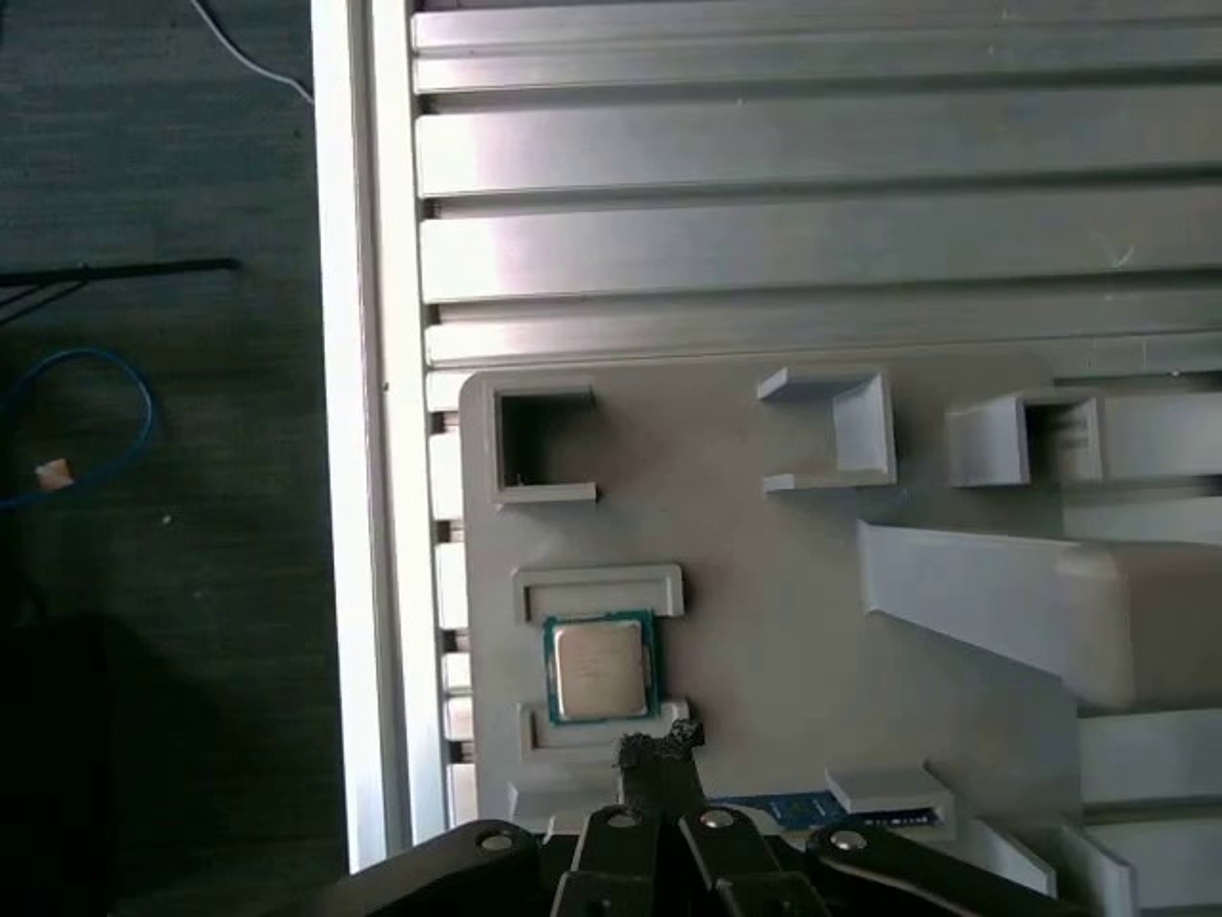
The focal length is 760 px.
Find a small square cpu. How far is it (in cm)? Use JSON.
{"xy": [600, 658], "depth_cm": 25.6}
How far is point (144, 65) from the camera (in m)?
1.145
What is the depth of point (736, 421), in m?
0.273
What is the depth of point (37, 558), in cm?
110.2
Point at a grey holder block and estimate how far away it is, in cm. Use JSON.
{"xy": [1037, 434], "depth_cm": 25.8}
